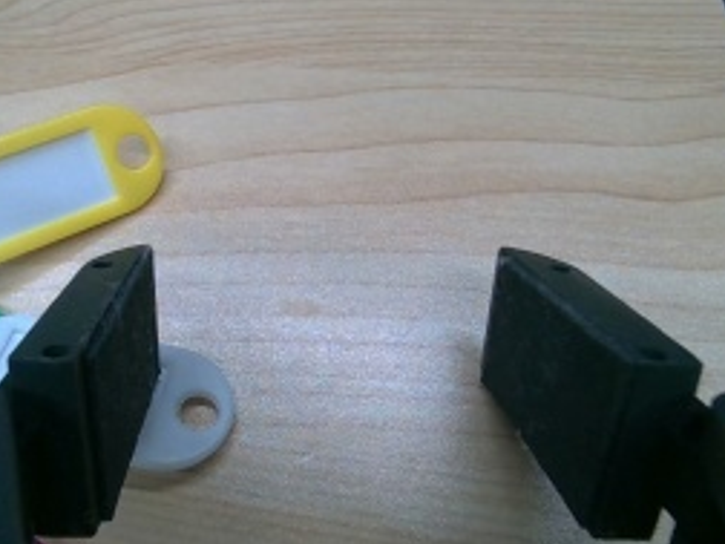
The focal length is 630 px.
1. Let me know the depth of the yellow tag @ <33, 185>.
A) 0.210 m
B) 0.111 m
B
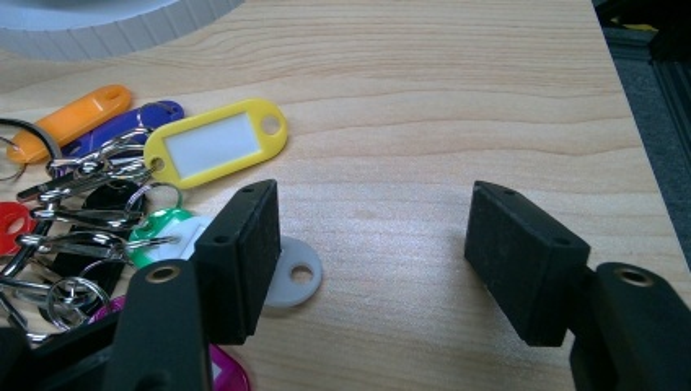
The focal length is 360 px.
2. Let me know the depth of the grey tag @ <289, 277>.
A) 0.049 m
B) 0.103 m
B
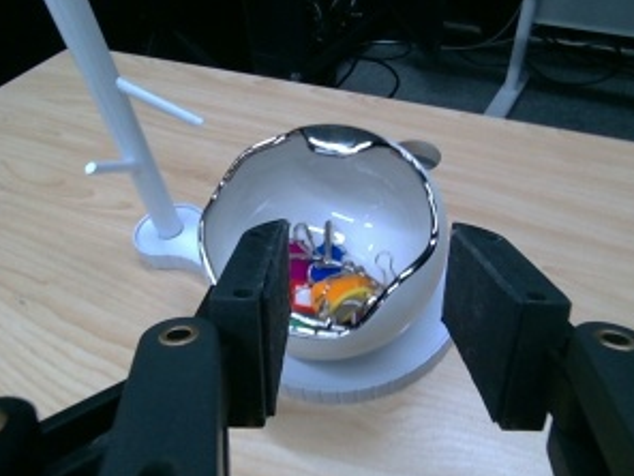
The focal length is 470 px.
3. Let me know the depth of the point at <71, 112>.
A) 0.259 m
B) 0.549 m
B
